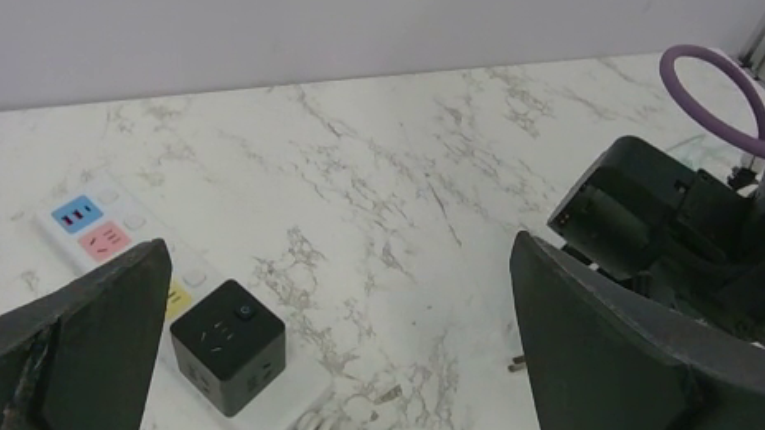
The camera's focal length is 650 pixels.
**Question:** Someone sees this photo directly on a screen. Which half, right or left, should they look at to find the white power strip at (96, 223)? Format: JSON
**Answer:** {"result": "left"}

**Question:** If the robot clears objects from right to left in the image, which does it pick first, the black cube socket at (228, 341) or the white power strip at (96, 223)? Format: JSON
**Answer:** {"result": "the black cube socket"}

